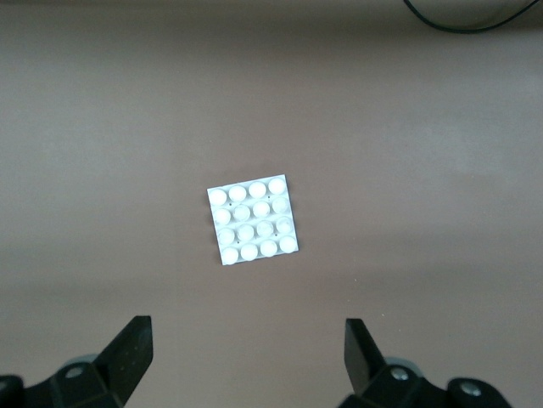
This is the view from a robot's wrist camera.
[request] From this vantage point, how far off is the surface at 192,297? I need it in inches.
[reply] 21.5 in
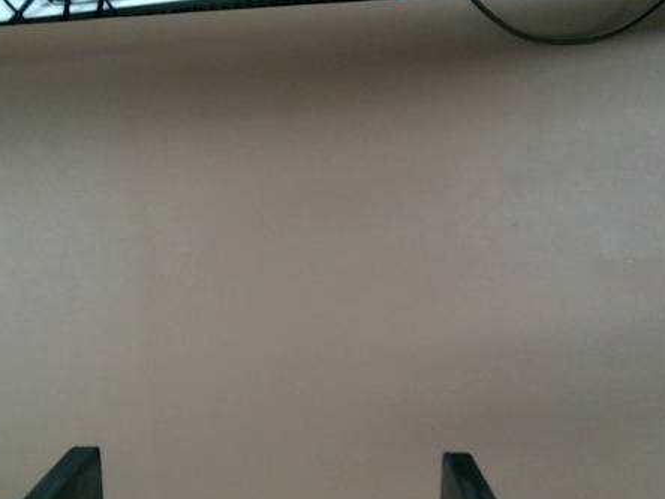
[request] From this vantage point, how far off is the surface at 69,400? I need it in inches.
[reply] 21.4 in
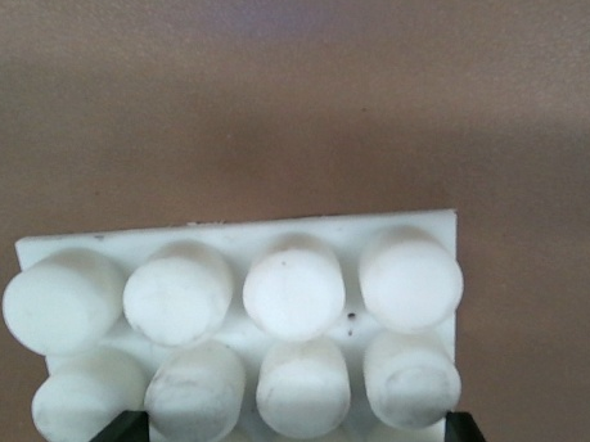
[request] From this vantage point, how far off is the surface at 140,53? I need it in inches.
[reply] 5.4 in
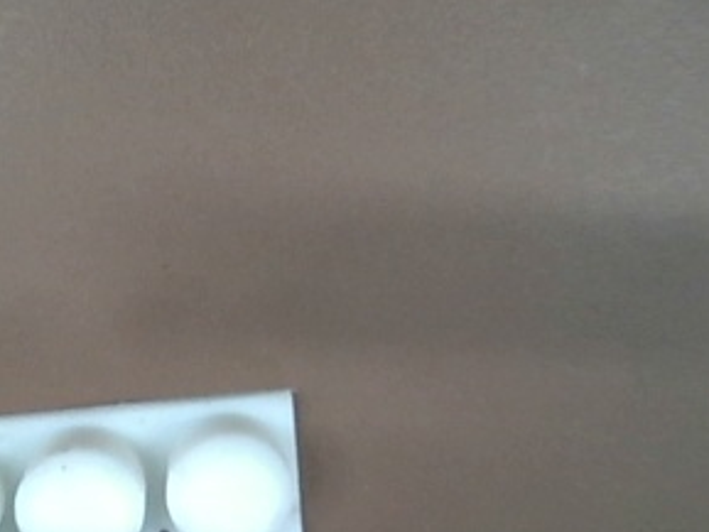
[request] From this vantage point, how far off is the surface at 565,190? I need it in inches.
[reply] 8.7 in
